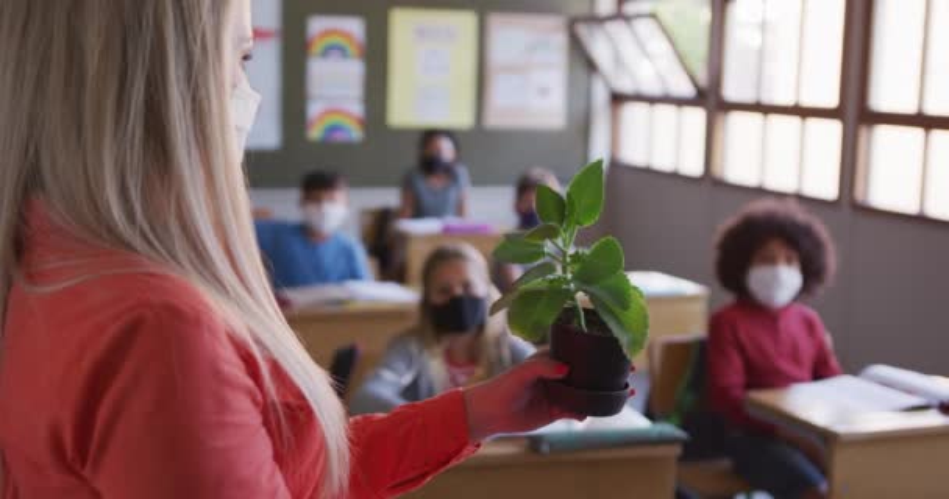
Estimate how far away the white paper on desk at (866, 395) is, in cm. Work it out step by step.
Edge pixels: (789, 386), (928, 405)
Real size ≈ 41.7 cm
Apparent size = √((928 − 789)² + (405 − 386)²) = 140 px
Focal length ≈ 1080 px
Depth = focal length × real size ÷ apparent size = 1080 × 41.7 ÷ 140 = 321.7 cm
